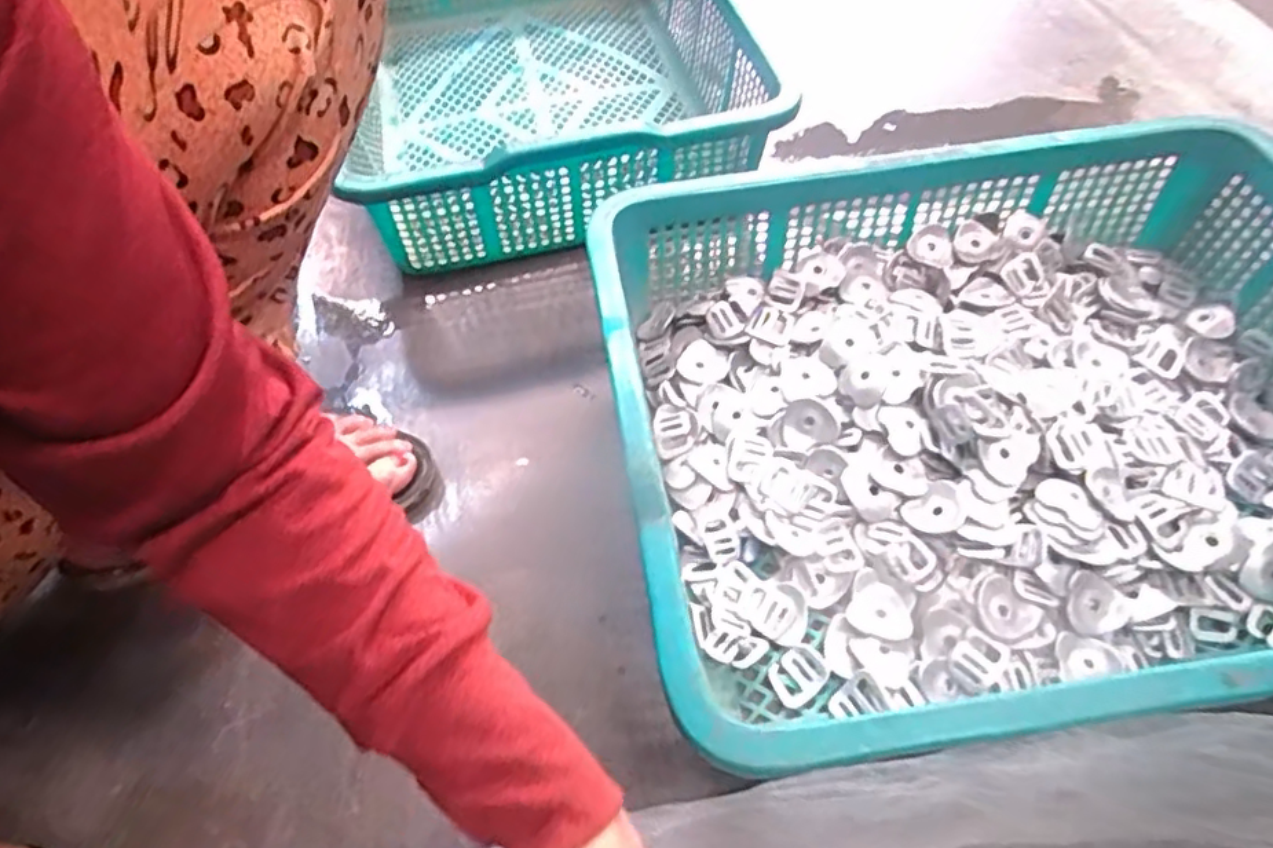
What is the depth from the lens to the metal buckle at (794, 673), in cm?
44.8
